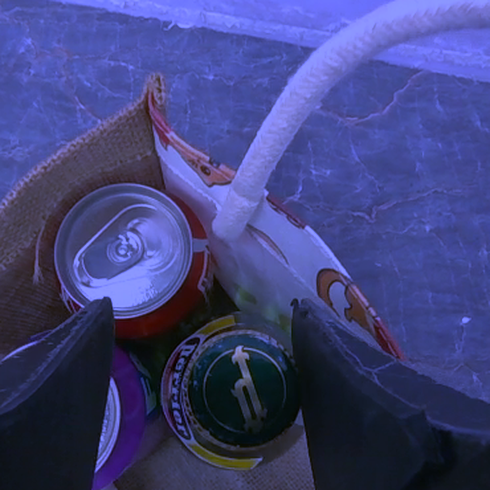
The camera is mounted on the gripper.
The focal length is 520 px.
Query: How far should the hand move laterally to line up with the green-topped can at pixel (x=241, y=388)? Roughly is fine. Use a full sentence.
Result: Compared with the fingertips, the green-topped can at pixel (x=241, y=388) sits off to the side by 9 mm to the right.
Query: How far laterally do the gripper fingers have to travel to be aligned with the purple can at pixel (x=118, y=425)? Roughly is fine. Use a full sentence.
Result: The horizontal offset in the image from the tool tip to the purple can at pixel (x=118, y=425) is 30 mm to the left.
